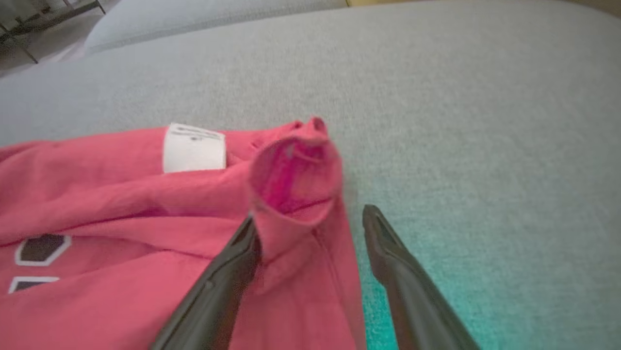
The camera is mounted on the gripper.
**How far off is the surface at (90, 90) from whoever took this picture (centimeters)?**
Around 20.8 centimeters

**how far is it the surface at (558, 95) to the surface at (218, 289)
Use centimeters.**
Around 22.4 centimeters

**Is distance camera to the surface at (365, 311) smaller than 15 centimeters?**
Yes

